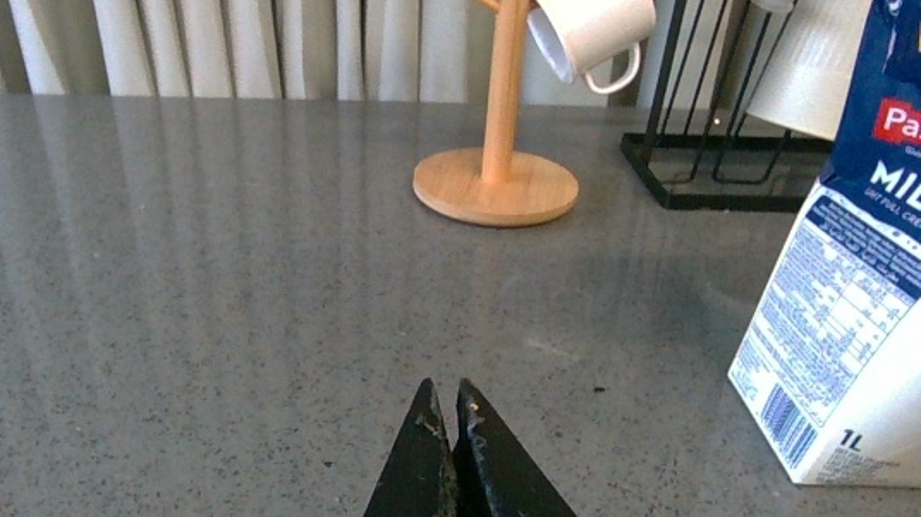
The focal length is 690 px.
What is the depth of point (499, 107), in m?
0.498
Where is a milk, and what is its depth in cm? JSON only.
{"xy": [853, 287], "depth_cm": 26.7}
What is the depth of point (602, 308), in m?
0.399
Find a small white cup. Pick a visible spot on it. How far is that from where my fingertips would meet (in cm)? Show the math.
Where the fingertips would meet: pixel (431, 390), depth ~ 10.2 cm
Small white cup: pixel (591, 18), depth ~ 45.1 cm
Forward = object depth - fingertip depth = 45.1 - 10.2 = 34.9 cm
Right of the fingertips ~ 13.7 cm
Down from the fingertips ~ -17.2 cm
Total distance = sqrt(forward**2 + right**2 + down**2) = sqrt(34.9**2 + 13.7**2 + (-17.2)**2) = 41.2 cm
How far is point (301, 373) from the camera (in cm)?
34.4
